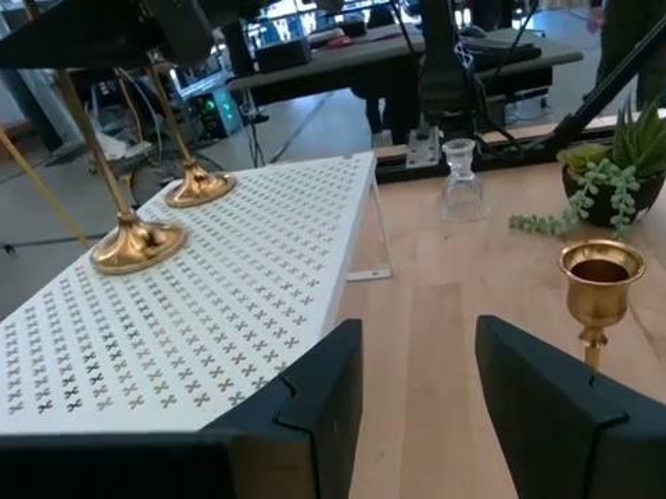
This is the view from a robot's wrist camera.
[request] Could you estimate how far point (264, 229) is from the camera in inches? Roughly is fine. Say it as you would aloud.
[reply] Thirteen inches.
[request] Which sits closer to the camera, point (163, 325) or point (641, 302), in this frame?
[reply] Point (163, 325).
[request] what depth is point (501, 83) at
Report lengths in inches. Roughly is fine. Say it as you would aloud.
[reply] Thirty-nine inches.
[request] Could you check if point (65, 230) is closer to the camera than 90 inches? Return a boolean.
[reply] False
[request] From the camera, how far is point (275, 137) in inches? Roughly is fine. Say it as you would aloud.
[reply] One hundred fifty-five inches.
[request] Work out how far point (274, 326) is from the camera's viewpoint. Report lengths in inches. Roughly is fine. Say it as you would aloud.
[reply] Nine inches.
